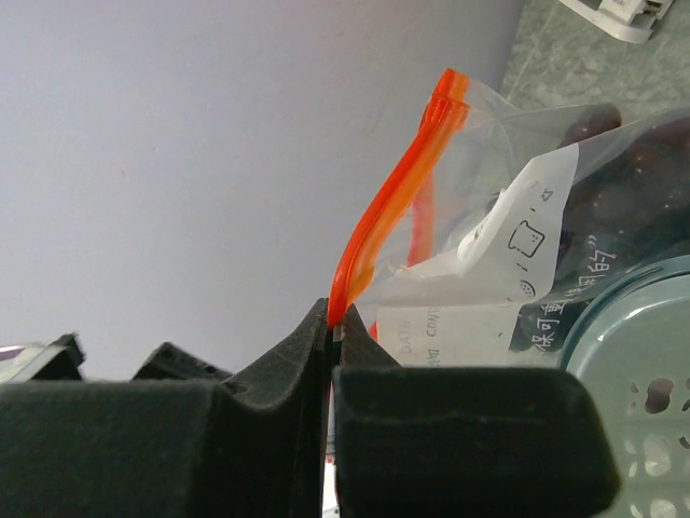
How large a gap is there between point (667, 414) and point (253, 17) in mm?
495

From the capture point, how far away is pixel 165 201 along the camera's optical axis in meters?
0.55

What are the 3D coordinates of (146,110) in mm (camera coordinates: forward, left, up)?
(490, 241, 169)

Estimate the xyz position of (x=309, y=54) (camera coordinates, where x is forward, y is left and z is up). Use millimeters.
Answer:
(488, 50, 233)

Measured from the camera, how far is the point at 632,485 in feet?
0.51

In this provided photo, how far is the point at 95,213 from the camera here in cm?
53.9

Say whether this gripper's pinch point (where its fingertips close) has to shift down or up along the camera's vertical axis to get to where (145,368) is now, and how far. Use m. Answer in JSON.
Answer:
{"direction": "down", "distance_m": 0.059}

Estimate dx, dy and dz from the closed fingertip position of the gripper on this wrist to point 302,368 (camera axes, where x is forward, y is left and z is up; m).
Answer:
(-0.065, 0.007, -0.005)

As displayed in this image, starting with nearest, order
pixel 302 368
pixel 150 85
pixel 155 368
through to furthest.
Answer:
1. pixel 302 368
2. pixel 155 368
3. pixel 150 85

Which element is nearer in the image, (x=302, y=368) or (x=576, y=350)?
(x=302, y=368)

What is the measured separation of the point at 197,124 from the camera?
1.667 feet

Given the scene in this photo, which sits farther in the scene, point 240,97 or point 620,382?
point 240,97

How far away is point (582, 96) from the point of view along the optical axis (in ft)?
1.25

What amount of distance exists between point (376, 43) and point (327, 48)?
0.192 feet

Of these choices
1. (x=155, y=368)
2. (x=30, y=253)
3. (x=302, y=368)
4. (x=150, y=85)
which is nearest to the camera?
(x=302, y=368)

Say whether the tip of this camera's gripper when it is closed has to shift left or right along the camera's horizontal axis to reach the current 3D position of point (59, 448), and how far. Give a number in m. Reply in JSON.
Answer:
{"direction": "left", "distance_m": 0.019}

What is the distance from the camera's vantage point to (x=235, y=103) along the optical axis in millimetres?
503

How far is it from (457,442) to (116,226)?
61.3 centimetres

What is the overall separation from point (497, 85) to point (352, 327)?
0.53m

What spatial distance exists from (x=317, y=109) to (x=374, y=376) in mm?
526

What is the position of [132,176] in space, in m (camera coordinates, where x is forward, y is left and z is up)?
(0.525, 0.275, 0.099)

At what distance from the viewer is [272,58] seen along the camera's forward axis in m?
0.48

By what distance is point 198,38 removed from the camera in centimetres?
46.1

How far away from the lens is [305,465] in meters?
0.06

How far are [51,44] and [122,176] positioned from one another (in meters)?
0.15

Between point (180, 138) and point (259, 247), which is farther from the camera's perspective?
point (259, 247)

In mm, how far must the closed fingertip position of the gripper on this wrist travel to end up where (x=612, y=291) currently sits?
90
